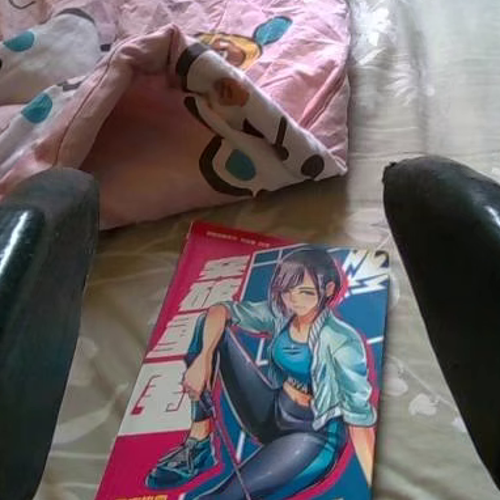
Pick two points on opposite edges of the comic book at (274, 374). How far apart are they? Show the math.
Actual size ≈ 14.8 cm
Edge pixels: (142, 363), (378, 384)
Size in the image = √((378 − 142)² + (384 − 363)²) = 237 px
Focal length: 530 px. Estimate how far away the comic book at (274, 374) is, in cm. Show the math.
Depth = focal length × actual size / size in the image = 530 × 14.8 / 237 = 33.1 cm
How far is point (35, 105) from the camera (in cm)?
39.4
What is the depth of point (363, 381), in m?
0.321
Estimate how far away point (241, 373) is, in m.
0.330
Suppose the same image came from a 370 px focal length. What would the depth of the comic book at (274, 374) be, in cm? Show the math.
Depth = focal length × actual size / size in the image = 370 × 14.8 / 237 = 23.1 cm
